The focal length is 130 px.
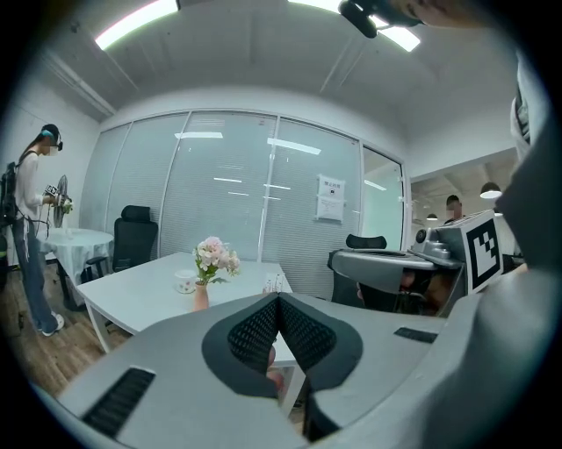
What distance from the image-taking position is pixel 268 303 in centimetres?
8.9

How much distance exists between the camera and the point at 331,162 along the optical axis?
4.643 feet

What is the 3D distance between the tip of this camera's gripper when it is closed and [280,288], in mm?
565

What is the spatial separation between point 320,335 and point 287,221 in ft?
4.23

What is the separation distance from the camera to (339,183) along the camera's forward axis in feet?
4.65

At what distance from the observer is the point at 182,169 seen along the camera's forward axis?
1.17 meters

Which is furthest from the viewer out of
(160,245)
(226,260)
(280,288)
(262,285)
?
(160,245)

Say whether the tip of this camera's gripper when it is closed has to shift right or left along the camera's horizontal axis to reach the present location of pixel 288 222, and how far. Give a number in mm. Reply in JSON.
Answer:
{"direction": "right", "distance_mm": 59}

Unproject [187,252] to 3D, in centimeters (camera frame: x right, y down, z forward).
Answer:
(-97.0, 28.8, 118.2)

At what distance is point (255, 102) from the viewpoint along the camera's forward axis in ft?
4.20

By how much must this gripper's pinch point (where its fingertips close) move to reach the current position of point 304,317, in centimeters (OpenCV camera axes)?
(0.5, 0.0, -4.5)

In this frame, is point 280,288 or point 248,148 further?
point 248,148

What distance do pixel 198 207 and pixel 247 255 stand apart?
694 mm

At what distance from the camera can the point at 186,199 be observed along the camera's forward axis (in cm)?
118.2

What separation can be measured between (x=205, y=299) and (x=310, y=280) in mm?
1179

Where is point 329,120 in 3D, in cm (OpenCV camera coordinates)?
(62.9, -136.8, 142.5)

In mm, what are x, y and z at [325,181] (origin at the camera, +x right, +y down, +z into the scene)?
(481, -469, 1389)

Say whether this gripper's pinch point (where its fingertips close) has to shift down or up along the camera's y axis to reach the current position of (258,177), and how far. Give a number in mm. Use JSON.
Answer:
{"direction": "up", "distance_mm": 530}

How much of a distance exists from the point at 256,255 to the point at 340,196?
1.11 meters

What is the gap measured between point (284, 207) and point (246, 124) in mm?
1050

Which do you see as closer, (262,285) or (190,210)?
(262,285)

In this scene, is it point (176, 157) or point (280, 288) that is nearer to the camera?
point (280, 288)

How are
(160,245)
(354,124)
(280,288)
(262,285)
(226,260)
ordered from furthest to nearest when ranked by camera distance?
(354,124) > (160,245) > (262,285) > (280,288) > (226,260)

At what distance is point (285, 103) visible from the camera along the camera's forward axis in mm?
1337

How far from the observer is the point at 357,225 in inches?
57.39

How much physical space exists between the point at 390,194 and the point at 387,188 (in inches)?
4.08

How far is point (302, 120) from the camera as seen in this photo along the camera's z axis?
1.33 metres
